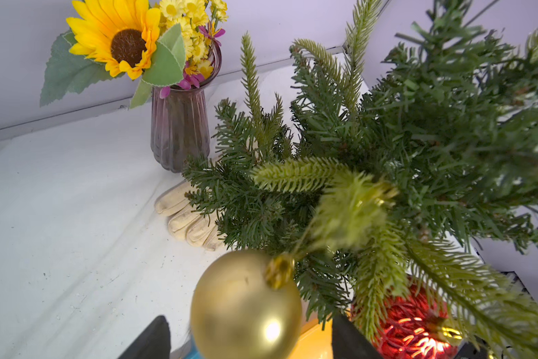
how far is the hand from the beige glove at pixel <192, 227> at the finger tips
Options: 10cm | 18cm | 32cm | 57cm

32cm

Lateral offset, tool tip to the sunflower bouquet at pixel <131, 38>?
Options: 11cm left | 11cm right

11cm left

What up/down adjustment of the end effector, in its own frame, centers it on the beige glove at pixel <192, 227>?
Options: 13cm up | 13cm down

13cm down

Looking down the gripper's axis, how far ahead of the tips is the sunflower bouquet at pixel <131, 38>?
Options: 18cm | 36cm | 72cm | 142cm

18cm

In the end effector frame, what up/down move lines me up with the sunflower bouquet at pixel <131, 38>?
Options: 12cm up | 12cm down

12cm up

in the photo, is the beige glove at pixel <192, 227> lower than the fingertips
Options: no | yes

no

